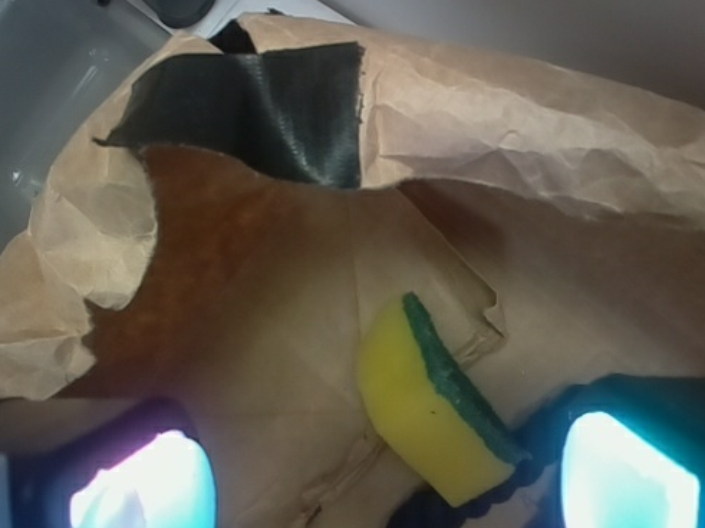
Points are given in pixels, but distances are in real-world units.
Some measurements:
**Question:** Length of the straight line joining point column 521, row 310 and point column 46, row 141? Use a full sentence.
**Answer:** Going straight from point column 521, row 310 to point column 46, row 141 covers 28.2 cm.

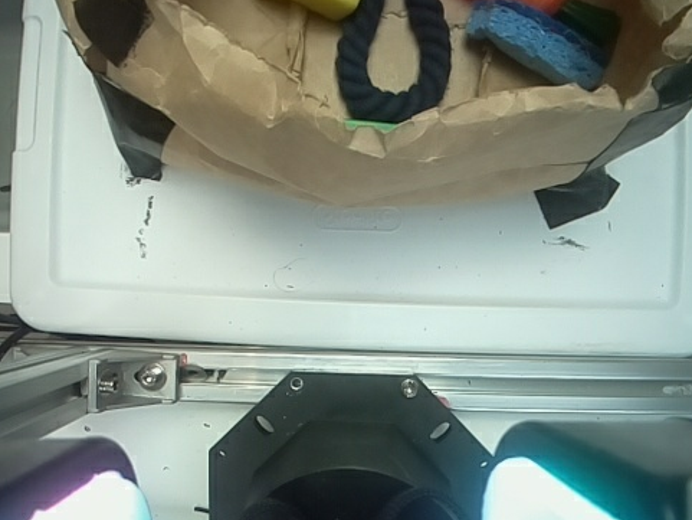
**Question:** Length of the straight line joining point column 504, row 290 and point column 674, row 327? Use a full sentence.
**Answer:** Going straight from point column 504, row 290 to point column 674, row 327 covers 9.8 cm.

